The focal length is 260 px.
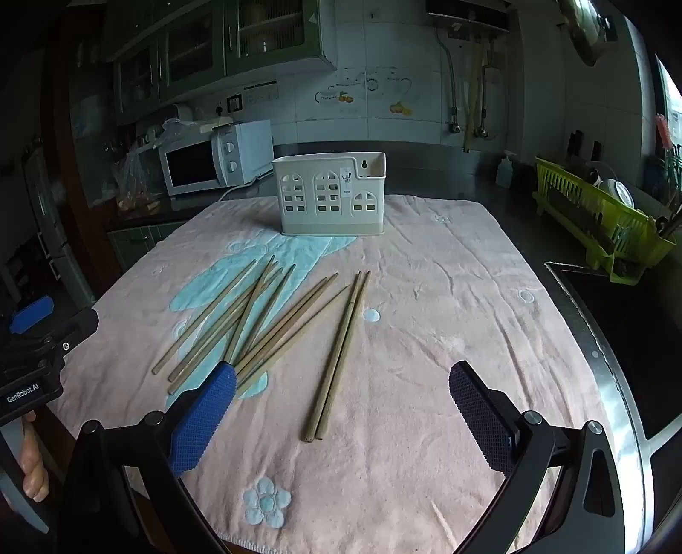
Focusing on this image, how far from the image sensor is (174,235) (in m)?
0.552

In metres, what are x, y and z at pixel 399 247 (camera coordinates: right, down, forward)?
(0.099, -0.070, 0.426)

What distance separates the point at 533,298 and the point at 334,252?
320mm

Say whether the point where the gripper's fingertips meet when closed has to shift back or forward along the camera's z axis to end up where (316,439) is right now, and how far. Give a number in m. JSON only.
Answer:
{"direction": "forward", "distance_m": 0.061}

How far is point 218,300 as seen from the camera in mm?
338

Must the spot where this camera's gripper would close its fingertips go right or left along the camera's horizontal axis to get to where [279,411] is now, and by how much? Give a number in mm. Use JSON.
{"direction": "left", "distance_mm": 55}

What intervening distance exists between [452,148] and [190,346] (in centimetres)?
121.5

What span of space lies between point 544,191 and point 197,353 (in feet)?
3.026

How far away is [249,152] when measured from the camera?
0.875m

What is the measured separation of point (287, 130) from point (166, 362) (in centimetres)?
117.0

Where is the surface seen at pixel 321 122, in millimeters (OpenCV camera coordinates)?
(-86, -766, 1026)

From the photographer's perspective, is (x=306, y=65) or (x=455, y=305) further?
(x=306, y=65)

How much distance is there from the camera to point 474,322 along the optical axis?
28.3 centimetres

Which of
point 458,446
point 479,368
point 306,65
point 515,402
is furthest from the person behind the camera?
point 306,65

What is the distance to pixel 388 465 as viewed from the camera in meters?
0.167

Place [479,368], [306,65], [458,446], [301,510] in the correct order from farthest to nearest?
[306,65] → [479,368] → [458,446] → [301,510]

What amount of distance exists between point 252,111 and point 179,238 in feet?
2.914

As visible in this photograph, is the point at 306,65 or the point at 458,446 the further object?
the point at 306,65

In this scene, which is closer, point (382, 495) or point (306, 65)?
point (382, 495)

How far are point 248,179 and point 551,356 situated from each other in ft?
3.410

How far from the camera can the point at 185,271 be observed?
0.407 metres

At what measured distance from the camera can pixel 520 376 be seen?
0.214 meters

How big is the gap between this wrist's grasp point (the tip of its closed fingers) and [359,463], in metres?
0.106

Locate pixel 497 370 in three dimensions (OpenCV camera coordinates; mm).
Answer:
(161, 82, 225)

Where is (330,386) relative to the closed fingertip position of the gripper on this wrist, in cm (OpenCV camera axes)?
(-1.0, 5.2, 10.1)

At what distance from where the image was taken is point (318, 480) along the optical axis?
6.30 inches

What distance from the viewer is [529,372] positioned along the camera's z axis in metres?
0.215
